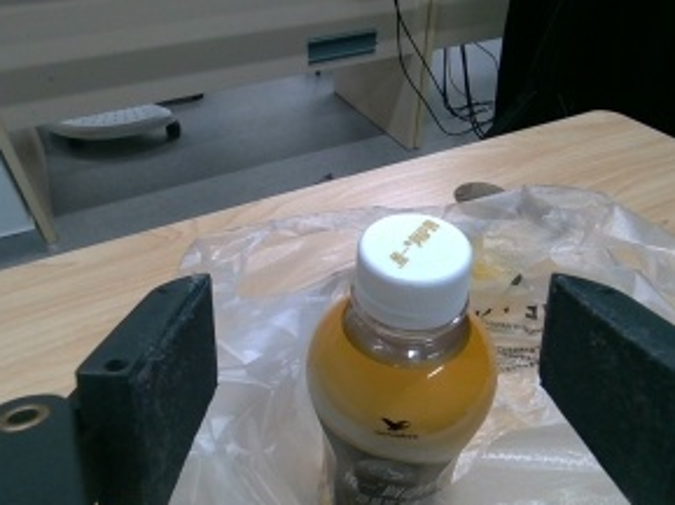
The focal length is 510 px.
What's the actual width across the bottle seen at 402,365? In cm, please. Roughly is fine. approximately 6 cm
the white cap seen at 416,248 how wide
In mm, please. approximately 28 mm
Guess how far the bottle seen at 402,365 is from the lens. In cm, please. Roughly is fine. approximately 14 cm
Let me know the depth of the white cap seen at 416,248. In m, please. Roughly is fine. approximately 0.13 m
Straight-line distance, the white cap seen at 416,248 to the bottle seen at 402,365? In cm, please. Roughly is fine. approximately 3 cm
